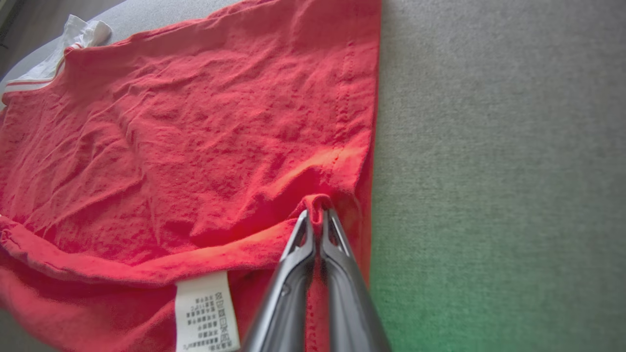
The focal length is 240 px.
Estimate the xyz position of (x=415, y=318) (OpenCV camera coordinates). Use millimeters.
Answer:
(40, 56, 93)

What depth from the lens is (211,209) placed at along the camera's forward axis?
0.404ft

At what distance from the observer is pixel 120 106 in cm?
17.3

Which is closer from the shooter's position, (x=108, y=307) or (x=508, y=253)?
(x=508, y=253)

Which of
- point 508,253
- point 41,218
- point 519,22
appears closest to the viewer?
point 508,253

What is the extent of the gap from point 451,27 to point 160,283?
0.193m

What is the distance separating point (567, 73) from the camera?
101 mm

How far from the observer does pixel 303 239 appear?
0.084 meters

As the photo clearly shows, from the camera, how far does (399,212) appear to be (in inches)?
4.10

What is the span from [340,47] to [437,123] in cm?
6.8

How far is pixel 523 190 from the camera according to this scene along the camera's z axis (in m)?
0.093

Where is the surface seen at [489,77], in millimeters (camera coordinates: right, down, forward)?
(83, -46, 110)

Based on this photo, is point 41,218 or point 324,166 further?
point 41,218

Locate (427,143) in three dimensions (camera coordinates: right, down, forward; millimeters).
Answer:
(53, -15, 109)

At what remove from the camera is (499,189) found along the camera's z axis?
9.6 centimetres

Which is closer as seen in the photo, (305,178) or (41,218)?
(305,178)

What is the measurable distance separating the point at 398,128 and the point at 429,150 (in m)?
0.017

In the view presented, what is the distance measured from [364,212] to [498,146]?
6.3cm

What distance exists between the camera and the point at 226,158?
0.429ft

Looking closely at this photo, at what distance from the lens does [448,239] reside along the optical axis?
0.096 meters

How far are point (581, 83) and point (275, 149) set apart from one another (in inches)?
5.54

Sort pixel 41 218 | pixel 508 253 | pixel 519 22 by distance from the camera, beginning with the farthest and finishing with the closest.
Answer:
pixel 41 218, pixel 519 22, pixel 508 253

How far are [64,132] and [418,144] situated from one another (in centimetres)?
27.0
